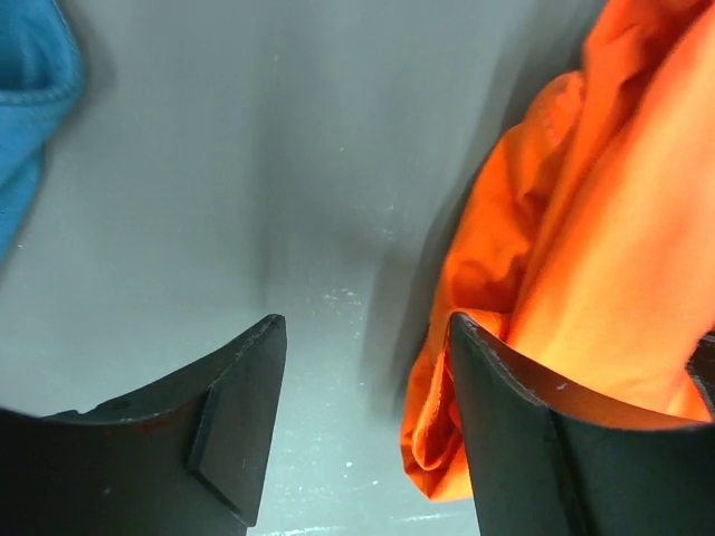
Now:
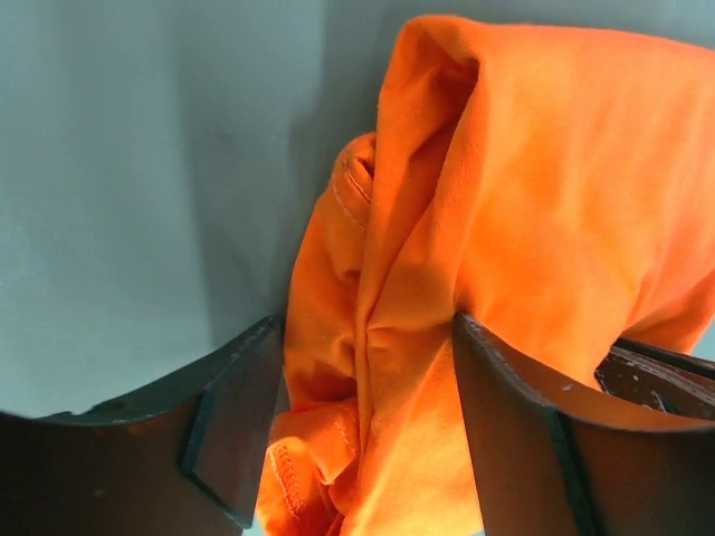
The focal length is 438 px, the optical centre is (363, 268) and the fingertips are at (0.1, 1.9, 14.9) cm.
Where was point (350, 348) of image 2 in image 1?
[518, 269]
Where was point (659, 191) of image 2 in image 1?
out of view
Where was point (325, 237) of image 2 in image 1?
[511, 164]
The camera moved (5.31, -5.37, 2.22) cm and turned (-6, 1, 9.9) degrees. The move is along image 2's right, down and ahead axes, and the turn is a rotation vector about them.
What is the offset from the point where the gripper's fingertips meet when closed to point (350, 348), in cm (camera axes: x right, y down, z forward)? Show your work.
Same point in image 1: (518, 269)
Lens distortion: small
Without the rotation = (518, 269) rotated by (6, -1, -9.9) degrees = (505, 197)
Shift in x = 505 - 350 = 155 px
Pixels from centre = 505 - 363 = 142 px
Depth = (focal length × move right - pixels from centre × move ahead) / shift = (438 × 5.31 - 142 × 2.22) / 155 = (2325.78 - 315.24) / 155 = 2010.54 / 155 = 13.0 cm
Right of the camera = (x - centre x) × depth / focal length = (350 - 363) × 13.0 / 438 = -0.4 cm
Down from the camera = (y - centre y) × depth / focal length = (348 - 268) × 13.0 / 438 = 2.4 cm
Offset = (right, down, depth) - fingertips = (-0.4, 2.4, 13.0) - (0.1, 1.9, 14.9) = (-0.5, 0.5, -1.9) cm
Would closing now pinch that exact spot? maybe
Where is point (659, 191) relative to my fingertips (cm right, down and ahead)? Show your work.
Same point in image 1: out of view, so can't triangulate
Estimated depth ≈ 14.7 cm
Right of the camera ≈ 10.1 cm
Down from the camera ≈ -2.6 cm
Offset = (right, down, depth) - fingertips = (10.1, -2.6, 14.7) - (0.1, 1.9, 14.9) = (10.0, -4.5, -0.2) cm
Would closing now pinch that exact spot? no
